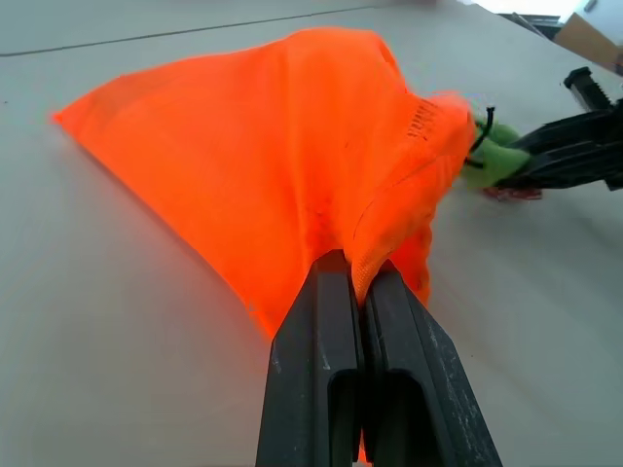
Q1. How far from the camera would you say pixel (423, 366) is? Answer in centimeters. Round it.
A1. Close to 6 cm.

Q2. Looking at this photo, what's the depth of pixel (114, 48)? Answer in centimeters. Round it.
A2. 23 cm or so.

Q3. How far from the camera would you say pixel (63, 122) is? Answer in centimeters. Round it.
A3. Roughly 17 cm from the viewpoint.

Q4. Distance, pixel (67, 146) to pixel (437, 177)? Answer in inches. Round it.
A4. Roughly 6 in in a straight line.

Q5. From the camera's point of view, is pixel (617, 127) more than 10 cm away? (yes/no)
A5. yes

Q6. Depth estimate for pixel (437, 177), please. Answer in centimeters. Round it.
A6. 8 cm, roughly.

